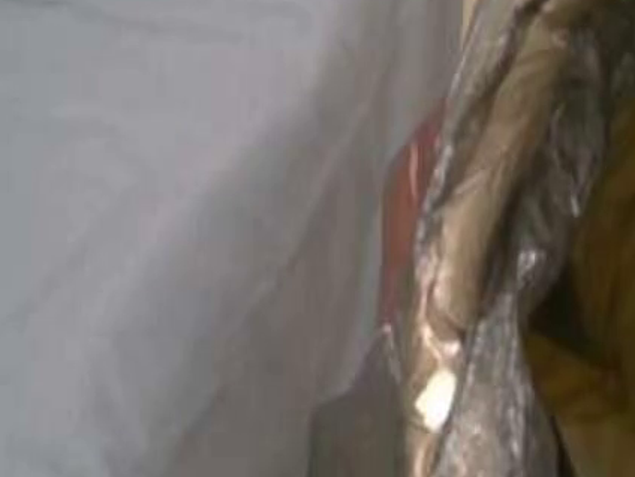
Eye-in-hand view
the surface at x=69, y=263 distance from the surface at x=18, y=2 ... 0.28 m
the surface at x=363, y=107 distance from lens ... 0.49 m
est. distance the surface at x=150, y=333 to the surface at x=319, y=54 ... 0.19 m
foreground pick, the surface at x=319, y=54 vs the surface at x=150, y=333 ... the surface at x=150, y=333
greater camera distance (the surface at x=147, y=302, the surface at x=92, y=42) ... the surface at x=92, y=42
